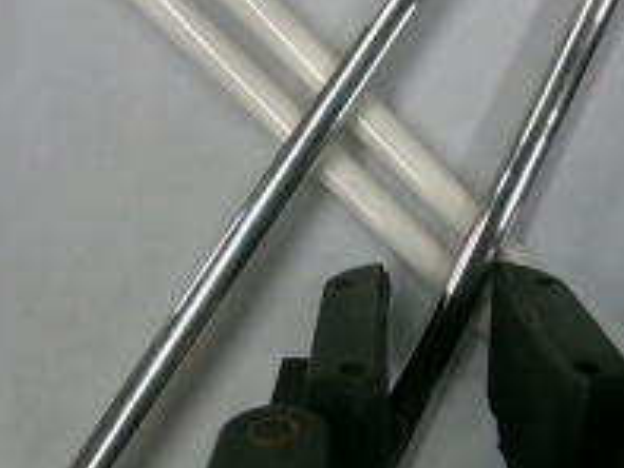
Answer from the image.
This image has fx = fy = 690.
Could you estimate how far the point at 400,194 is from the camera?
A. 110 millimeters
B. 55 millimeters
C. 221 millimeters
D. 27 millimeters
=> A
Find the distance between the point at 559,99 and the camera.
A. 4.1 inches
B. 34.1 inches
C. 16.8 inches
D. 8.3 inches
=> A
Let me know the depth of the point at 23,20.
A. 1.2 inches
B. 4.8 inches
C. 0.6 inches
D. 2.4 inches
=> B
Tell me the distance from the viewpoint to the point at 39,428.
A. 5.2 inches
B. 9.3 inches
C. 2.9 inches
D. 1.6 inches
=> A
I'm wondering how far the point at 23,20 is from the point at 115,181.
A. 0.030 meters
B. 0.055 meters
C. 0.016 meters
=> A
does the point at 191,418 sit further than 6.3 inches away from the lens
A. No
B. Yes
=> A
